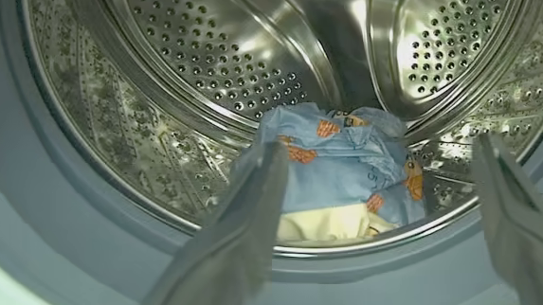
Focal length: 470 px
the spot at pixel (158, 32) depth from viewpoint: 18.8 inches
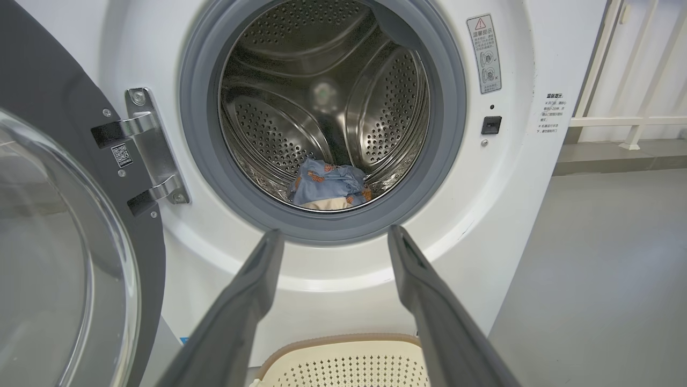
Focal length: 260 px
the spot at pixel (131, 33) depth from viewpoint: 9.3 inches
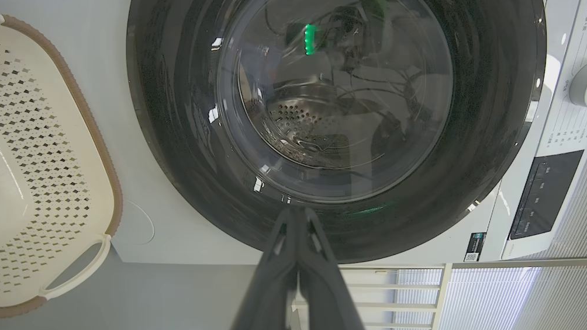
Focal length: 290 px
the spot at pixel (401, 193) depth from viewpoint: 15.0 inches
